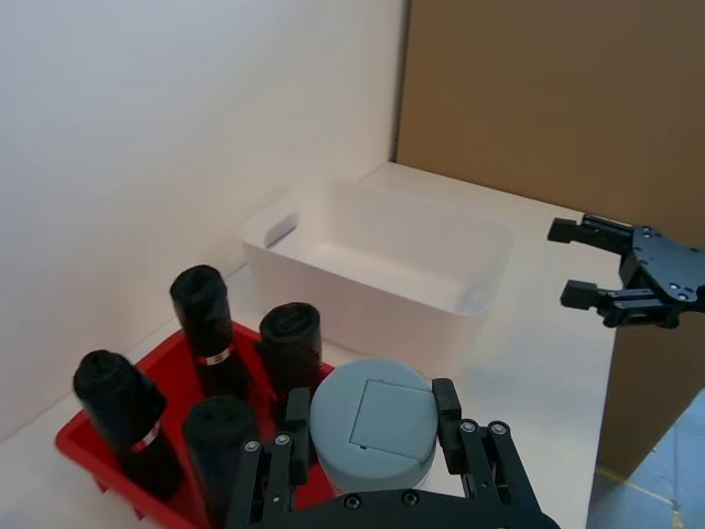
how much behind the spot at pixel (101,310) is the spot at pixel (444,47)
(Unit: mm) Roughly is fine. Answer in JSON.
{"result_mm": 367}
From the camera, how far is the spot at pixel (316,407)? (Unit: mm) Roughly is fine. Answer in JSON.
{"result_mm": 172}
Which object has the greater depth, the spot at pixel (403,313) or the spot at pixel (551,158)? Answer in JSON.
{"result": "spot at pixel (551,158)"}
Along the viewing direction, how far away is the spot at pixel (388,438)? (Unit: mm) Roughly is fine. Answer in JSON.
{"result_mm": 163}
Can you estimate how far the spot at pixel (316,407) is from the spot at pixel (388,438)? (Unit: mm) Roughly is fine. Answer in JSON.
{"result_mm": 30}
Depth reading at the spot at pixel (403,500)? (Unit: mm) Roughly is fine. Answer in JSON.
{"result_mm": 133}
